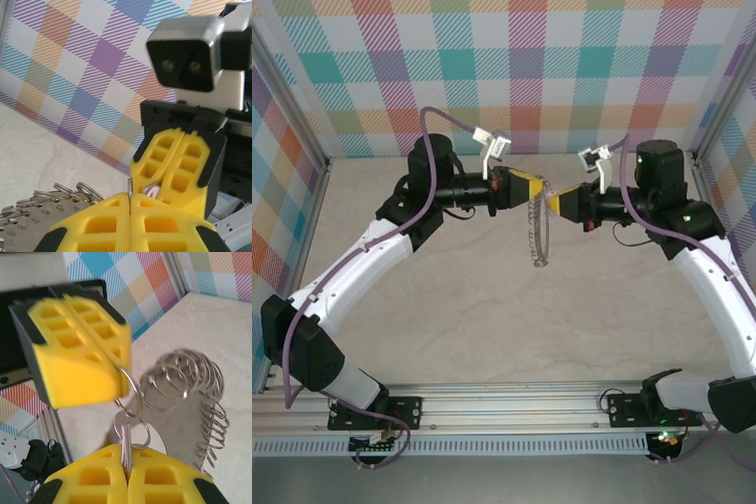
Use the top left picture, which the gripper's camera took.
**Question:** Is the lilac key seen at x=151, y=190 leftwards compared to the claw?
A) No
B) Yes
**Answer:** A

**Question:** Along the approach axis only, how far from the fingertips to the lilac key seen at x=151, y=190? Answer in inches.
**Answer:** 0.7 inches

